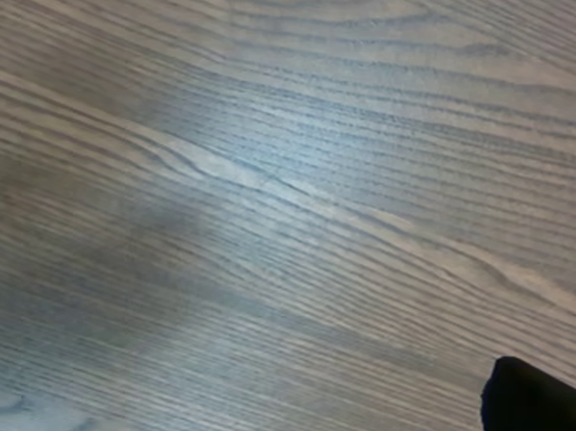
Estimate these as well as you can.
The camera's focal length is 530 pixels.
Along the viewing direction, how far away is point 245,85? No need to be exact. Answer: 289 mm
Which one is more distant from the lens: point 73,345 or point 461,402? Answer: Point 461,402
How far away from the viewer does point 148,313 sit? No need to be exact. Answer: 288 mm
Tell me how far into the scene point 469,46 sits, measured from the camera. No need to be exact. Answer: 320 mm
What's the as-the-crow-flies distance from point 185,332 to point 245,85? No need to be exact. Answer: 142 mm
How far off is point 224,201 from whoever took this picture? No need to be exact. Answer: 292 mm
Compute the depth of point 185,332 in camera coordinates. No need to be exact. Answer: 294 mm
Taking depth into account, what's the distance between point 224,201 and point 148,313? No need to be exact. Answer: 75 mm
